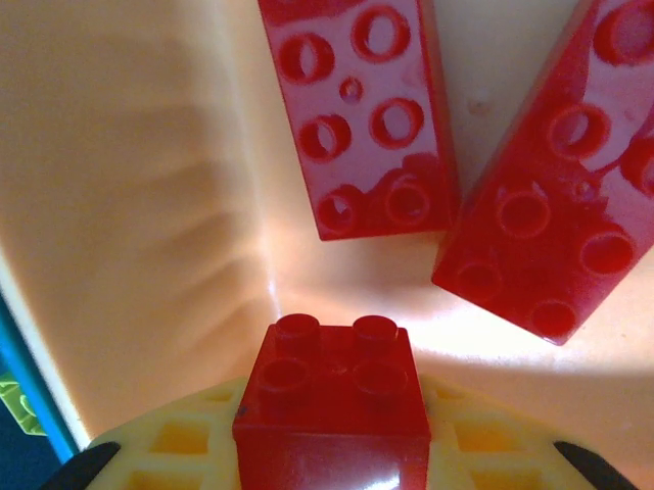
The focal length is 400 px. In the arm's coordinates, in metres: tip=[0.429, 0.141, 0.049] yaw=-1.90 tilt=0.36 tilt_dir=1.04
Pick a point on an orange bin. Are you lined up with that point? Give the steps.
Orange bin: pixel (133, 203)
Spot straight below the gripper: (372, 321)
Error right in the picture ≈ -0.048 m
Error up in the picture ≈ 0.043 m
Picture right, in the arm's axes = (cos(yaw), sin(yaw)) = (cos(-1.90), sin(-1.90)) = (-0.323, -0.946)
Picture up, in the arm's axes = (-sin(yaw), cos(yaw)) = (0.946, -0.323)
Move = error right × picture right + error up × picture up = -0.048 × (-0.323, -0.946) + 0.043 × (0.946, -0.323) = (0.056, 0.032) m
New position = tip + move = (0.429, 0.141) + (0.056, 0.032) = (0.485, 0.173) m
Length of the move = √(0.056² + 0.032²) = 0.064 m
Lined up (within 0.02 m)? 0.064 ≥ 0.02, so no
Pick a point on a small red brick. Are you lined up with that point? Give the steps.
Small red brick: pixel (329, 394)
Spot straight below the gripper: (372, 321)
Error right in the picture ≈ 0.006 m, after correcting for the viewing angle (in raw pixels, the point is left of the landing spot)
Error up in the picture ≈ 0.018 m, after correcting for the viewing angle (in raw pixels, the point is below the landing spot)
Picture right, in the arm's axes = (cos(yaw), sin(yaw)) = (cos(-1.90), sin(-1.90)) = (-0.323, -0.946)
Picture up, in the arm's axes = (-sin(yaw), cos(yaw)) = (0.946, -0.323)
Move = error right × picture right + error up × picture up = 0.006 × (-0.323, -0.946) + 0.018 × (0.946, -0.323) = (0.015, -0.011) m
New position = tip + move = (0.429, 0.141) + (0.015, -0.011) = (0.444, 0.130) m
Length of the move = √(0.015² + (-0.011)²) = 0.019 m
Lined up (within 0.02 m)? 0.019 < 0.02, so yes
